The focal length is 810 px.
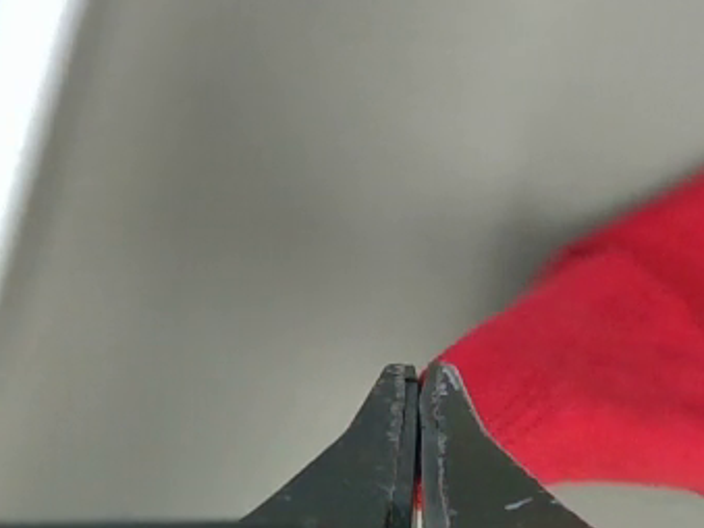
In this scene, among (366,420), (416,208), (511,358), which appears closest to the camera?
(366,420)

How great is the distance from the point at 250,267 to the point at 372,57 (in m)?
0.093

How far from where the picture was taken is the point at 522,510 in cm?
8.2

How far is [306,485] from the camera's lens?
9.1cm

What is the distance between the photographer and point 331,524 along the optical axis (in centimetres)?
7.9

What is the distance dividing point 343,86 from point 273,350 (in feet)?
0.343

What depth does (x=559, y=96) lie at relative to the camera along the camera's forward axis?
0.327m

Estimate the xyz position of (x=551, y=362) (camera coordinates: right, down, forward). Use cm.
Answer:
(7.2, 3.6, 28.9)

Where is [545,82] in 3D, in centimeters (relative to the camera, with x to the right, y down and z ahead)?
(7.9, -7.4, 32.6)

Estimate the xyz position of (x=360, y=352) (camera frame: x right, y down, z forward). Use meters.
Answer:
(0.004, 0.035, 0.319)

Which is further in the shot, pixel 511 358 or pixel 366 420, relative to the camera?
pixel 511 358

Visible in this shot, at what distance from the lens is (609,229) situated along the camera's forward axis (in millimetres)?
315

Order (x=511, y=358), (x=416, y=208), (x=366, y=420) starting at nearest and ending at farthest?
(x=366, y=420), (x=511, y=358), (x=416, y=208)

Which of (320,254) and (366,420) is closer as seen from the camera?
(366,420)

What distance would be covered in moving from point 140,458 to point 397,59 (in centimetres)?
18.1

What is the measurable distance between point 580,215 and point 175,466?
0.189 m

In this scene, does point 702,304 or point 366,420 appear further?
point 702,304

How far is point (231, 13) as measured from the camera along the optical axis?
30.7 cm

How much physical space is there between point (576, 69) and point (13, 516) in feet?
0.908

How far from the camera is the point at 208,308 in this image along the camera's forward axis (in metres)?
0.310

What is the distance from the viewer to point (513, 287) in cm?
32.8

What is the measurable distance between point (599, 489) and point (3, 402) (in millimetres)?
233

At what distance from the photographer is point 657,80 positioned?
333 millimetres
